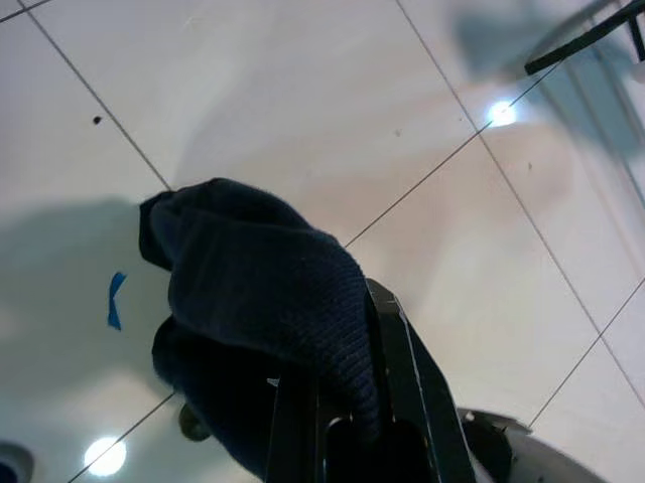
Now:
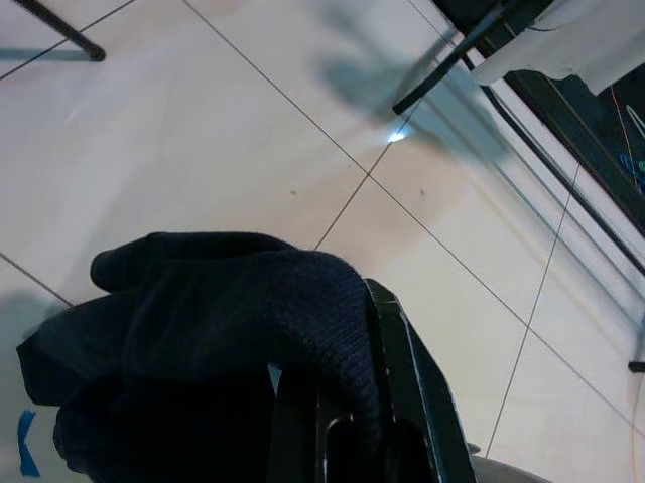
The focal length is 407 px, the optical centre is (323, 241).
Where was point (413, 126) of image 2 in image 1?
[542, 92]
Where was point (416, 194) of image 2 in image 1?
[523, 166]
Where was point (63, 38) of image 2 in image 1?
out of view
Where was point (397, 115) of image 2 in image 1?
[528, 75]
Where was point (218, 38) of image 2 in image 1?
out of view
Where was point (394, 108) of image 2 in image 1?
[527, 66]
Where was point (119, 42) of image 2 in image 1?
out of view
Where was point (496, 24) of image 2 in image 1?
out of view
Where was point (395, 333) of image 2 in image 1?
on the gripper
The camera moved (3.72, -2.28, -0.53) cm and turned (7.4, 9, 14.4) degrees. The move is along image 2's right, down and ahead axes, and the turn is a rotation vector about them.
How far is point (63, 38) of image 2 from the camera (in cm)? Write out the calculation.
Match in image 1: out of view, so can't triangulate
Estimated depth ≈ 74.8 cm
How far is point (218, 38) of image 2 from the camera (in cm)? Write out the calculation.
Match in image 1: out of view, so can't triangulate
Estimated depth ≈ 89.0 cm
